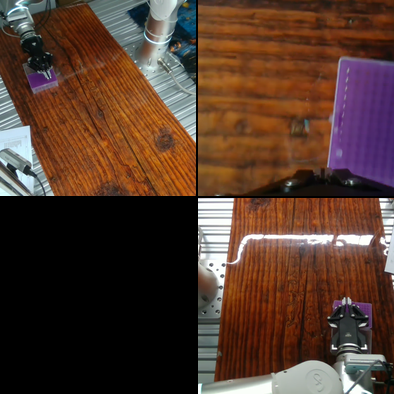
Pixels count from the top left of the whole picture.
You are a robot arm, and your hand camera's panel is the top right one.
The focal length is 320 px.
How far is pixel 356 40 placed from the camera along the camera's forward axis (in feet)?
1.091

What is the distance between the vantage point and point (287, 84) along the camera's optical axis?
0.349 metres

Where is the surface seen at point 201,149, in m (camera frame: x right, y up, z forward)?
(-0.105, -0.057, 0.374)

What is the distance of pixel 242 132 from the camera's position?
1.196 feet

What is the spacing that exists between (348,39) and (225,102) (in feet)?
0.498

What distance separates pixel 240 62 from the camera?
0.352m

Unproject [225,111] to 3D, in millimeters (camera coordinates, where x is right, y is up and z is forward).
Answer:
(-78, -14, 363)

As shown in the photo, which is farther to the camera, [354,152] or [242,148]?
[242,148]

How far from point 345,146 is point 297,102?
7.7 cm

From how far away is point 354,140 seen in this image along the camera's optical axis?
1.001ft

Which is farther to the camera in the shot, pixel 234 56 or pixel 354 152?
pixel 234 56

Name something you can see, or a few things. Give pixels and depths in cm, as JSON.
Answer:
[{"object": "rack", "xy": [379, 125], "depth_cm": 30.0}]

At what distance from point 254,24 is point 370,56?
0.128m

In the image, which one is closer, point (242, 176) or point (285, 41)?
point (285, 41)

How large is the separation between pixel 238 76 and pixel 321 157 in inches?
5.02

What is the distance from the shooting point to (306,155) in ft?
1.179

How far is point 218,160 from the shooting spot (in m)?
0.373

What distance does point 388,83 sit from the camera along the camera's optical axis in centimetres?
29.2
